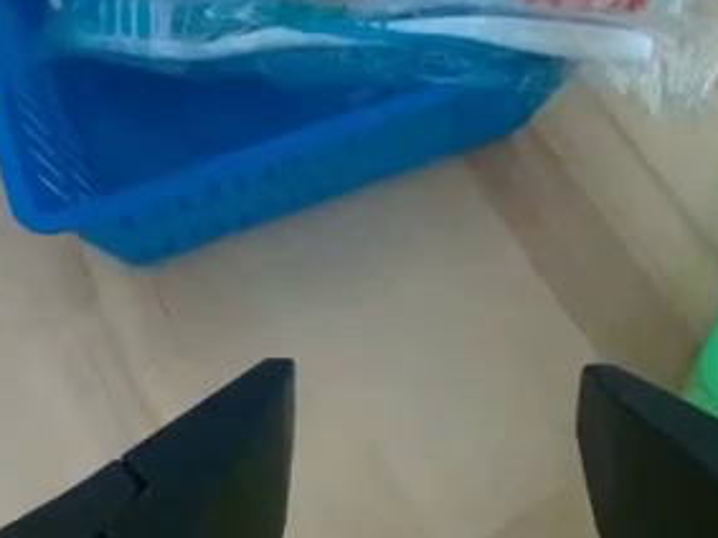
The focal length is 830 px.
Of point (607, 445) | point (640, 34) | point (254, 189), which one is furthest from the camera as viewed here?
point (254, 189)

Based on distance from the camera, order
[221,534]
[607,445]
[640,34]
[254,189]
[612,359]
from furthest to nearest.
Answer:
[612,359], [254,189], [640,34], [607,445], [221,534]

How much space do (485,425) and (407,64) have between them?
3.75 inches

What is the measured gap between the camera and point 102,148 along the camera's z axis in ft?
0.791

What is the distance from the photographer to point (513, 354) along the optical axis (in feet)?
0.741

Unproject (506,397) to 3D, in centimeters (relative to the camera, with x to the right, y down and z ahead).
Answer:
(4.0, 3.4, 22.1)

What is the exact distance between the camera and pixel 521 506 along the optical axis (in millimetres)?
211

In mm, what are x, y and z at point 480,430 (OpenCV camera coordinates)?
(32, 42, 217)

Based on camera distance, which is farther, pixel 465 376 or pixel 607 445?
pixel 465 376

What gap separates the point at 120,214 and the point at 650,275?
14.8cm

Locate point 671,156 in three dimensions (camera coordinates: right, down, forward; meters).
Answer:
(0.097, -0.035, 0.253)

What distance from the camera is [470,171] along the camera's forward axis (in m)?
0.247

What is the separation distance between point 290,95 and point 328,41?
0.166 ft

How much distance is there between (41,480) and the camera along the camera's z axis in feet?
0.683

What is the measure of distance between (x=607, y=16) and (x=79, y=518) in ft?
0.466

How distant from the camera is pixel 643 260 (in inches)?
9.38

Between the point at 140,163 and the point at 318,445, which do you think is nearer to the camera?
the point at 318,445

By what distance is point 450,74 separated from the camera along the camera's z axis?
0.627 ft

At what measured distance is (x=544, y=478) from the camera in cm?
21.4

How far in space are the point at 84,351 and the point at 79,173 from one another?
4.8 cm

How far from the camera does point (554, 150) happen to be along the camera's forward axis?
25.1cm

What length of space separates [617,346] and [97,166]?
156 mm
